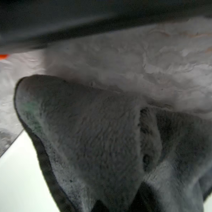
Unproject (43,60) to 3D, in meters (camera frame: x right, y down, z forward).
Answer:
(-0.064, -0.045, 0.135)

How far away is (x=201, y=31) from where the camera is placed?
0.082 metres

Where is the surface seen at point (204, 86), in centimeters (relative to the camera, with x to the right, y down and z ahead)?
(8.4, -1.5, 9.1)

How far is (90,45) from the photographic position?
0.113 metres

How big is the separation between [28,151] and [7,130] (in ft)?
0.128

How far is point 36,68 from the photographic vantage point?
141mm

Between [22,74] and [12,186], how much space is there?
175 millimetres

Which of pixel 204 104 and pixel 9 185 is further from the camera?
pixel 9 185

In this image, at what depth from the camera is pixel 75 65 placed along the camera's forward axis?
0.409 feet

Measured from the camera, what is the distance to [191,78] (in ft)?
0.305

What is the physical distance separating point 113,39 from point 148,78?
4.4 centimetres

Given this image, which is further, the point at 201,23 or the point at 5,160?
the point at 5,160

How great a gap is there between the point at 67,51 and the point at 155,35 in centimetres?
8.5

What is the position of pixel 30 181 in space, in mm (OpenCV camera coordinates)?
(-112, 106, 198)

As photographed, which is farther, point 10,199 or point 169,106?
point 10,199

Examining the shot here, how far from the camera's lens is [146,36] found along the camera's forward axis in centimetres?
9.7

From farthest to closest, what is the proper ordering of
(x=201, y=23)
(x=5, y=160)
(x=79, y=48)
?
(x=5, y=160) → (x=79, y=48) → (x=201, y=23)

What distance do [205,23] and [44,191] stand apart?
27.0 cm

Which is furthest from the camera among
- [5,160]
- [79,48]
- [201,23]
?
[5,160]

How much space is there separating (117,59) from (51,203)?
0.721 feet

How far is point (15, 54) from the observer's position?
14.5 cm

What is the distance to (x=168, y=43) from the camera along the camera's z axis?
0.302 ft

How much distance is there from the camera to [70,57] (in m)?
0.124
